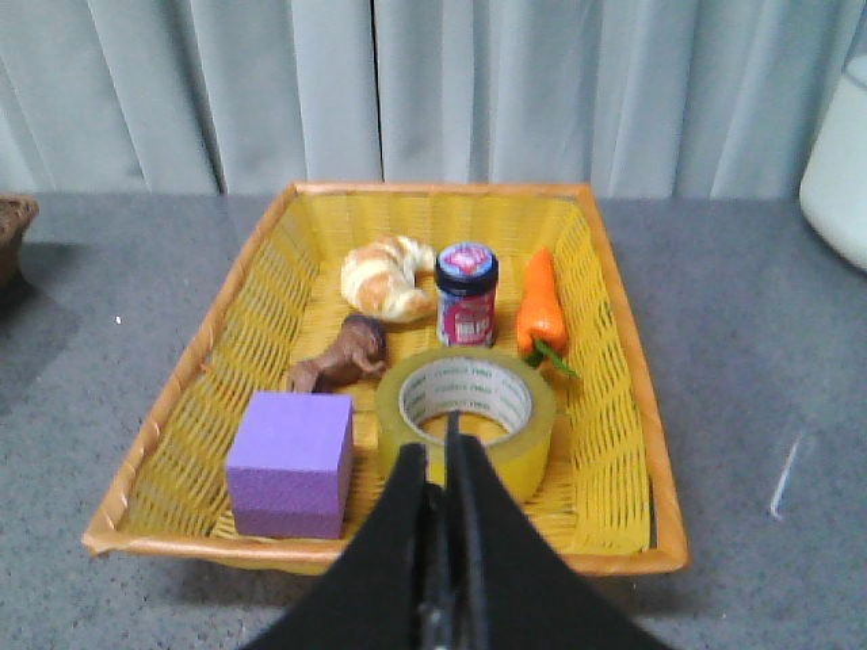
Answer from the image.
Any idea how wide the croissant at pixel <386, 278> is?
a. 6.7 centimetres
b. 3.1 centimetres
a

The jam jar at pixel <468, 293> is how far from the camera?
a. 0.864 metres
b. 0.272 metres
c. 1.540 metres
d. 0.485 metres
d

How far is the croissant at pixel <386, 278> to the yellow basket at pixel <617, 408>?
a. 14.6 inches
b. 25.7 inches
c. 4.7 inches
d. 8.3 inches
d

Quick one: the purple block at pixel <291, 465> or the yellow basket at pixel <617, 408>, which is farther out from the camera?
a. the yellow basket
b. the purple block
a

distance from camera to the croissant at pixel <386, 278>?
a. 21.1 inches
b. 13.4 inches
a

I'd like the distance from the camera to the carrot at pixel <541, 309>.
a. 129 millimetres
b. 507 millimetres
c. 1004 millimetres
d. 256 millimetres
b

